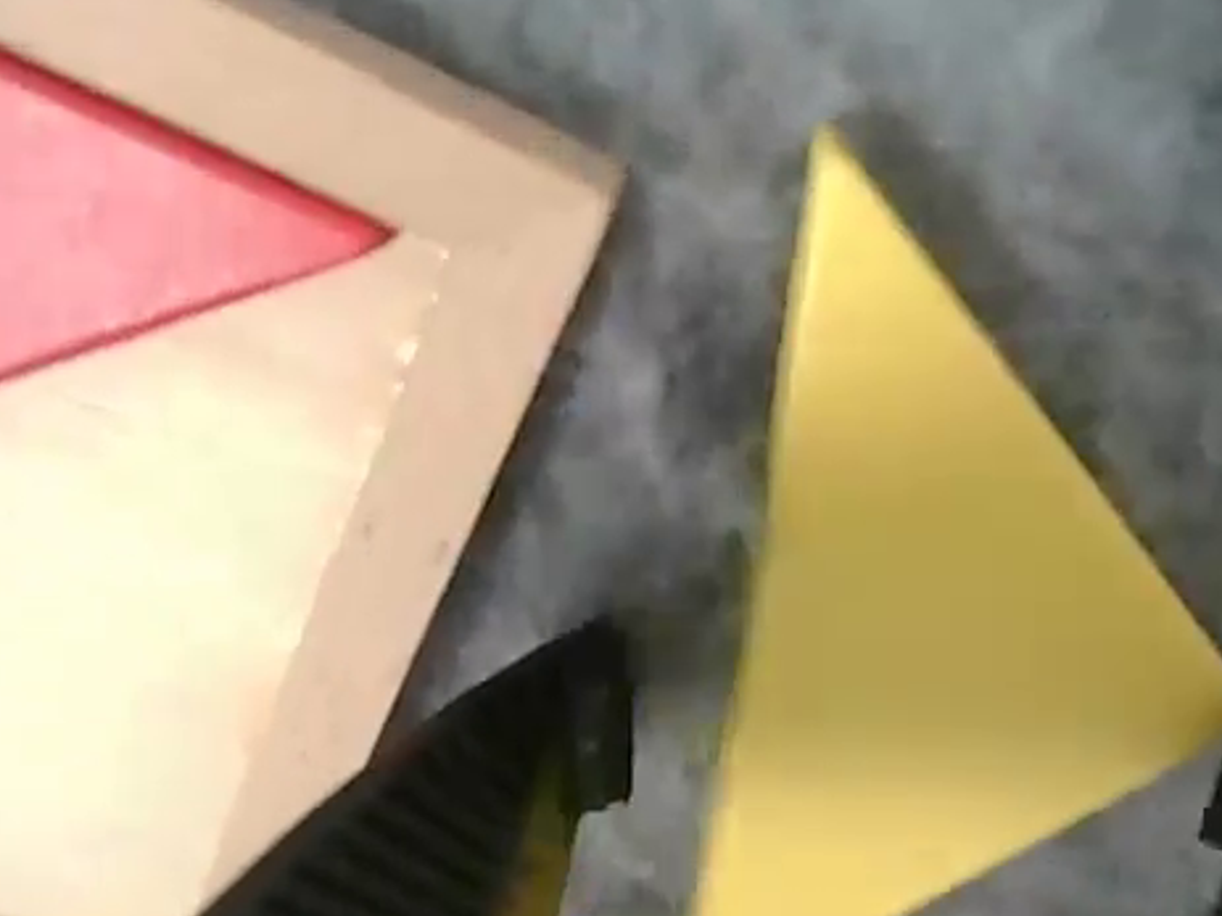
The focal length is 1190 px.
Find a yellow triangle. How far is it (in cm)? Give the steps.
Position in the image: (922, 589)
Opposite edges: (752, 578), (1221, 654)
Apparent span = √((1221 − 752)² + (654 − 578)²) = 475 px
Real span ≈ 4.2 cm
Depth = focal length × real span / apparent span = 1190 × 4.2 / 475 = 10.5 cm
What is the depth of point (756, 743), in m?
0.11
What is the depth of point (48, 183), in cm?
8.7
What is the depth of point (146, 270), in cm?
8.9
